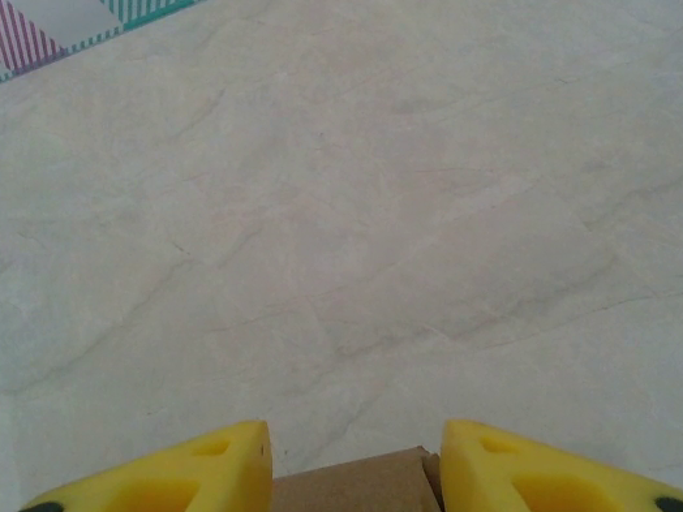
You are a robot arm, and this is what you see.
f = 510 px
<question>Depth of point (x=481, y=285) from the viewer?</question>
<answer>27.2 centimeters.</answer>
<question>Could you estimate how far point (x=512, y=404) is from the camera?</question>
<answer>24.5 centimeters.</answer>
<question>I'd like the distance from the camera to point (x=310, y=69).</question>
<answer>38.5 centimeters.</answer>
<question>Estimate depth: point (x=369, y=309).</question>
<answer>29.4 centimeters.</answer>
